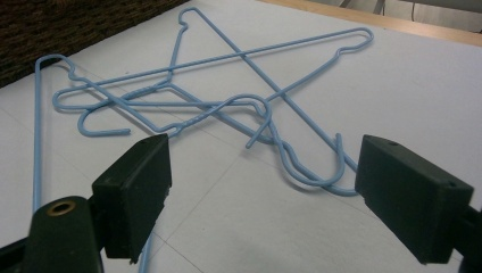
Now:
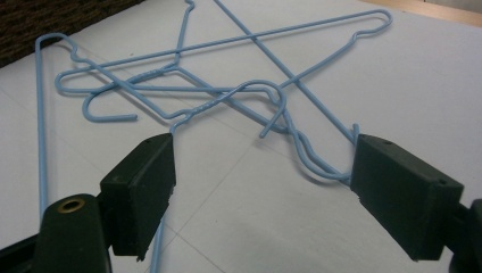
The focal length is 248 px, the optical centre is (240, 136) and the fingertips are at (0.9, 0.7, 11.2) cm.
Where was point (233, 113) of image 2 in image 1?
[222, 125]
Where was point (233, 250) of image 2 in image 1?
[219, 257]
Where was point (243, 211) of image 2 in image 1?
[230, 218]
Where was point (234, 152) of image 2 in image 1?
[222, 163]
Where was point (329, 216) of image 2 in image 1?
[312, 222]
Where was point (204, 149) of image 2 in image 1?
[193, 160]
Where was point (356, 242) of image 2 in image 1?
[339, 246]
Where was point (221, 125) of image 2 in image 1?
[210, 137]
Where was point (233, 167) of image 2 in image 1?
[221, 177]
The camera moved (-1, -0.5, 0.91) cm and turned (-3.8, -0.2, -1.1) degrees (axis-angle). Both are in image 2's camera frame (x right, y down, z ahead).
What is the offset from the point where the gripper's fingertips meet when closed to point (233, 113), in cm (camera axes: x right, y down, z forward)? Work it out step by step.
In image 1: (222, 125)
Lens distortion: small
With the camera's turn undone = (222, 125) rotated by (3.8, 0.2, 1.1) degrees = (223, 108)
Disparity in x = 223 - 233 = -10 px
Pixels from centre = 223 - 240 = -17 px
Depth = (focal length * move right - pixels from centre * move ahead) / disparity = (248 * (-1) - (-17) * 0.91) / (-10) = (-248 - (-15.47)) / (-10) = -232.53 / (-10) = 23.3 cm
Right of the camera = (x - centre x) * depth / focal length = (233 - 240) * 23.3 / 248 = -0.7 cm
Down from the camera = (y - centre y) * depth / focal length = (113 - 136) * 23.3 / 248 = -2.2 cm
Offset = (right, down, depth) - fingertips = (-0.7, -2.2, 23.3) - (0.9, 0.7, 11.2) = (-1.6, -2.9, 12.1) cm
If I closed now, would that point be between the fingertips? no
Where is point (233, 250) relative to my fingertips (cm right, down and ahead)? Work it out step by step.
In image 1: (219, 257)
Lens distortion: small
With the camera's turn undone = (219, 257) rotated by (3.8, 0.2, 1.1) degrees = (218, 237)
Disparity in x = 218 - 233 = -15 px
Pixels from centre = 218 - 240 = -22 px
Depth = (focal length * move right - pixels from centre * move ahead) / disparity = (248 * (-1) - (-22) * 0.91) / (-15) = (-248 - (-20.02)) / (-15) = -227.98 / (-15) = 15.2 cm
Right of the camera = (x - centre x) * depth / focal length = (233 - 240) * 15.2 / 248 = -0.4 cm
Down from the camera = (y - centre y) * depth / focal length = (250 - 136) * 15.2 / 248 = 7.0 cm
Offset = (right, down, depth) - fingertips = (-0.4, 7.0, 15.2) - (0.9, 0.7, 11.2) = (-1.3, 6.3, 4.0) cm
If I closed now, would that point be between the fingertips? no
